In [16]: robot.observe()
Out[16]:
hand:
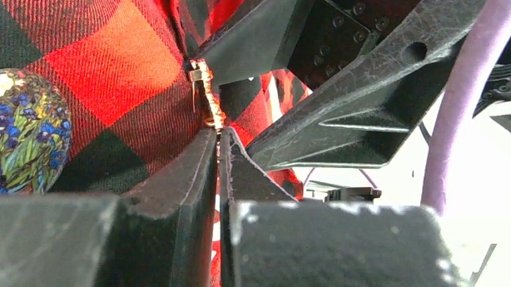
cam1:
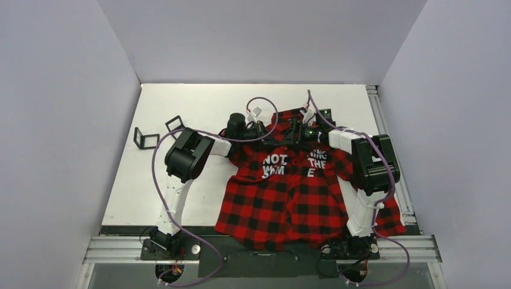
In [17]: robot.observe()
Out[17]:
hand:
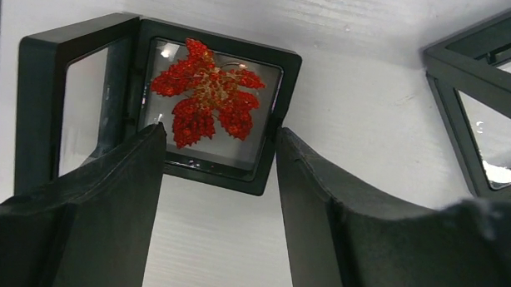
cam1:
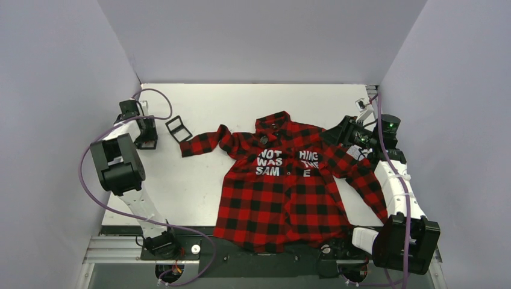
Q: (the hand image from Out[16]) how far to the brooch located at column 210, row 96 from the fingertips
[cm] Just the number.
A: 2.3
